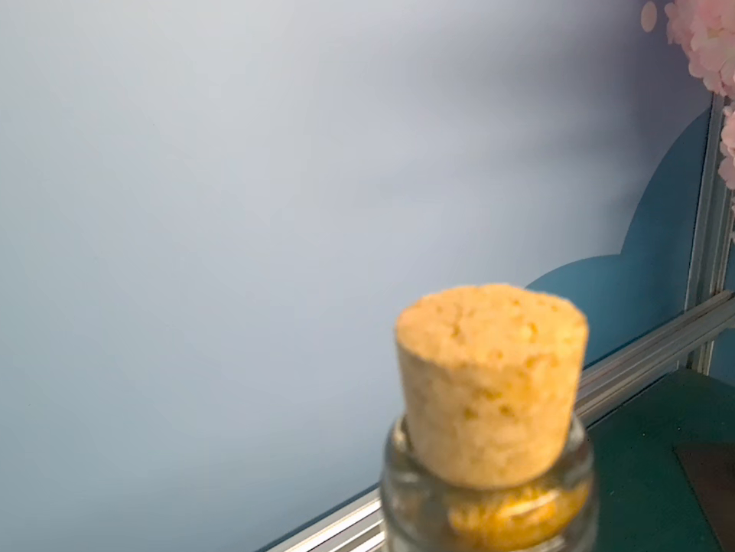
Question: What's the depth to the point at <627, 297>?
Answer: Its depth is about 546 mm.

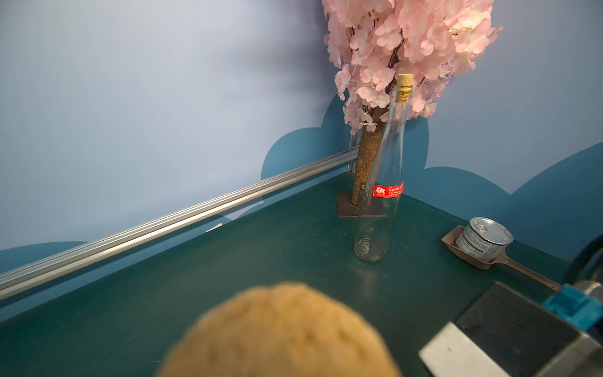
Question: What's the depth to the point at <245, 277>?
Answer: Its depth is about 446 mm.

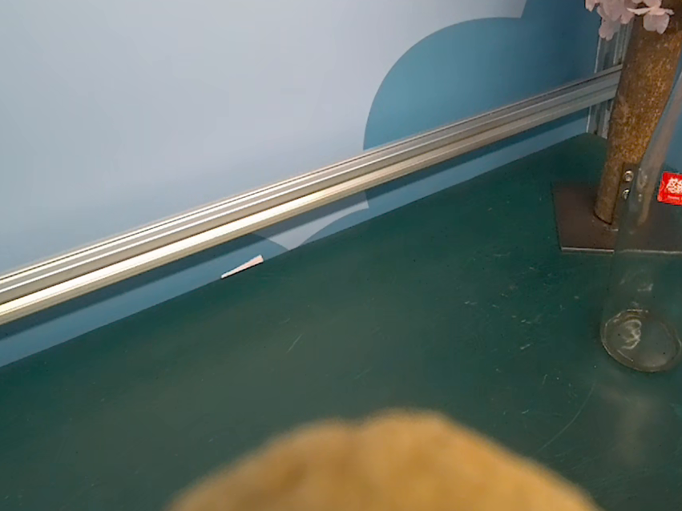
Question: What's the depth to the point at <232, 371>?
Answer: Its depth is about 498 mm.

